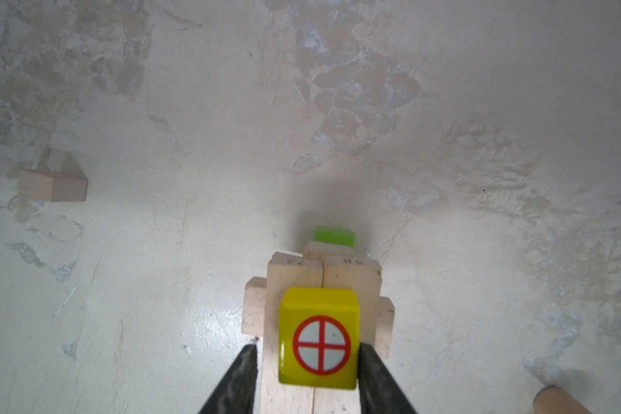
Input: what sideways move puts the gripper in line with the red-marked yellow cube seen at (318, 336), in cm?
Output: 0.5cm to the right
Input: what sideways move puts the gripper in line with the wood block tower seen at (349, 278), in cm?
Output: 1.9cm to the right
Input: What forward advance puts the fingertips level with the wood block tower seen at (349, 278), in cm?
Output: 2.4cm
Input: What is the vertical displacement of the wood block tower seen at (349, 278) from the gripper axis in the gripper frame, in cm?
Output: 1.8cm up
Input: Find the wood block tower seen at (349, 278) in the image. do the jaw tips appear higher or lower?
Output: lower
